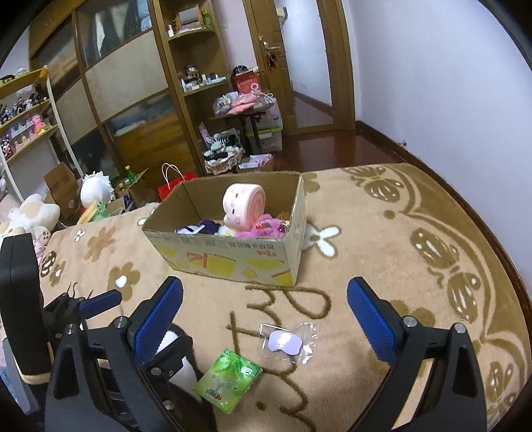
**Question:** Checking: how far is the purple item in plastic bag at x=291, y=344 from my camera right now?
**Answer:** 221 mm

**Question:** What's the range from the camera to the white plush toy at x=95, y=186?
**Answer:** 860 mm

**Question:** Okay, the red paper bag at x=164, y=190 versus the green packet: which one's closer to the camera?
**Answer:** the green packet

